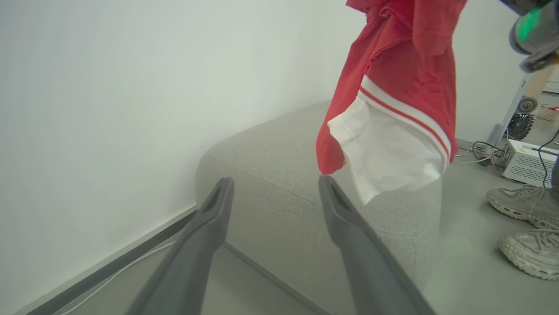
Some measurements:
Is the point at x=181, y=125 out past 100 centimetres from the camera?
No.
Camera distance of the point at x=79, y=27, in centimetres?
37.8
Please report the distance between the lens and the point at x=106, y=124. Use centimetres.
47.8
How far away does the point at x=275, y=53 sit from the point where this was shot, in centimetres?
83.9
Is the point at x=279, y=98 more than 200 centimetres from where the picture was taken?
No.
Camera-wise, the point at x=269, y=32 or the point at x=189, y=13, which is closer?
point at x=189, y=13
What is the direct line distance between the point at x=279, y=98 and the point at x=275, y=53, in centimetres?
19.9
